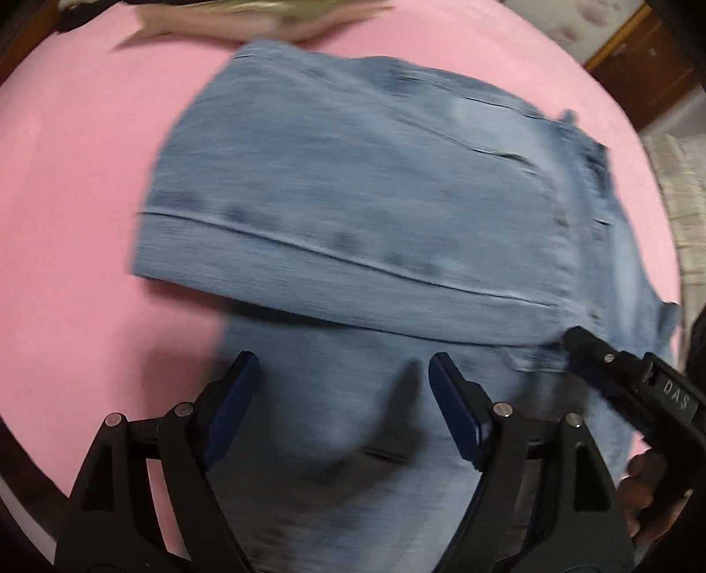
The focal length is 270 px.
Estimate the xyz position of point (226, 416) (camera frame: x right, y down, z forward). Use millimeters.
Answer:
(-41, 44, 76)

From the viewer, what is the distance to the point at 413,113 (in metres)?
0.184

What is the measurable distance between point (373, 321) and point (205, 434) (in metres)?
0.095

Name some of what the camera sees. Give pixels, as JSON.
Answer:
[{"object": "beige textured blanket", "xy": [680, 185]}, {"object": "light blue denim jacket", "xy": [353, 199]}, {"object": "pink bed sheet", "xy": [80, 221]}]

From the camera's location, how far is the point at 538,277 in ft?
0.536

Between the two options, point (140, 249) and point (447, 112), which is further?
point (447, 112)

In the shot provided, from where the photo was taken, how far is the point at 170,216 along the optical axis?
0.376 feet

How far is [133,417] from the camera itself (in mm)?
109

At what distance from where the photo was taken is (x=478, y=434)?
6.5 centimetres

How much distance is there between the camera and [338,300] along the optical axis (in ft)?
0.428

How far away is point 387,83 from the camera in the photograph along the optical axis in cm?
19.8

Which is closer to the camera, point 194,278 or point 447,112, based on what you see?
point 194,278

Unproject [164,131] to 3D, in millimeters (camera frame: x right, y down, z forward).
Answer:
(-144, -120, 149)

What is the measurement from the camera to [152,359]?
12.2cm

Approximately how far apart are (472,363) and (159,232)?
19.3 centimetres

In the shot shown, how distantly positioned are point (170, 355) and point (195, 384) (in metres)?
0.022
